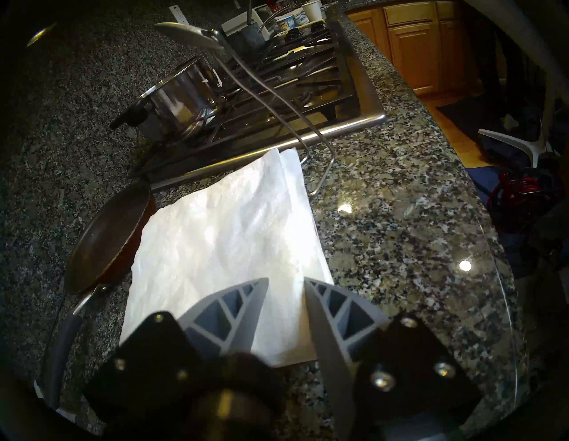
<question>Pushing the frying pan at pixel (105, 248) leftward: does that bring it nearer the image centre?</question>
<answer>no</answer>
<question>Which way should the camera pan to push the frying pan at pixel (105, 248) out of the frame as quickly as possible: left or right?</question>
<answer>right</answer>
